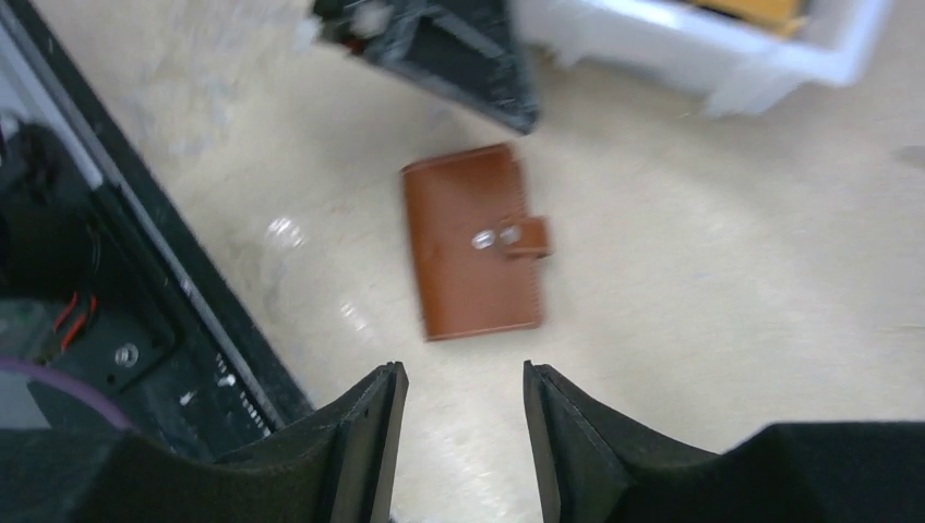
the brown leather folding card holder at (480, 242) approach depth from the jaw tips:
0.117 metres
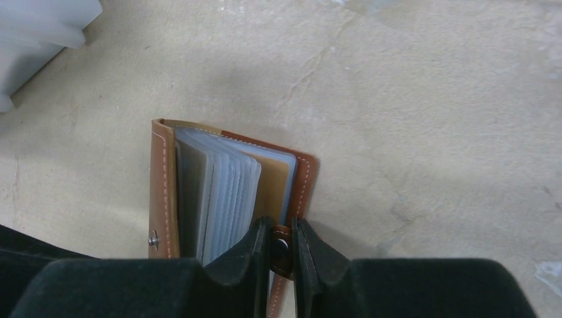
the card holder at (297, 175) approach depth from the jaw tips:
0.019 metres
